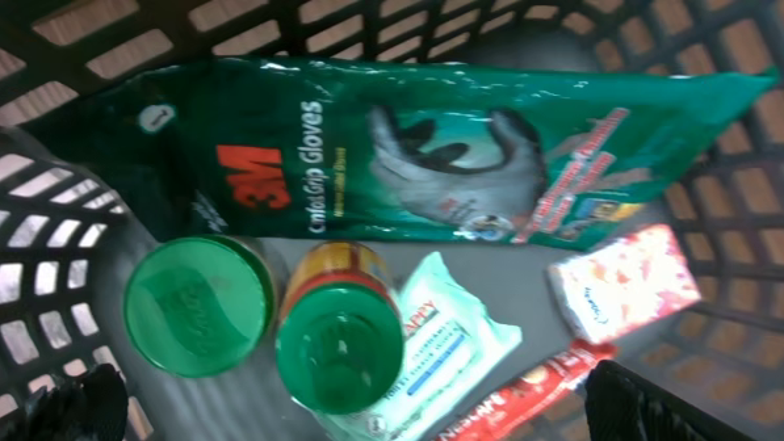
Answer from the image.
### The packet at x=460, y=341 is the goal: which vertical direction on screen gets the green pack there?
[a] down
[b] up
a

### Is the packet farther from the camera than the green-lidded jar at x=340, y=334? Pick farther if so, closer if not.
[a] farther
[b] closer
a

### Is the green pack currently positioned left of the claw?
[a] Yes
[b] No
a

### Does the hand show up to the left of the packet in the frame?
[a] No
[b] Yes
b

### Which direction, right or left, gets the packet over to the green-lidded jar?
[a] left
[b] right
a

